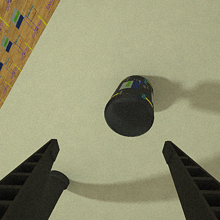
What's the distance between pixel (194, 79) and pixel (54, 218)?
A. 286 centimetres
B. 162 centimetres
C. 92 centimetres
C
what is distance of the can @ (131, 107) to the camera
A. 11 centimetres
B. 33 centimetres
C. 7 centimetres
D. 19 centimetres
D
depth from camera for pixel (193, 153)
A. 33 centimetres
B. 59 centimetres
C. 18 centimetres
A
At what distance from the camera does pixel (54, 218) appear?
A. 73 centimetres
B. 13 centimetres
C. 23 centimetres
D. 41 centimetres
A
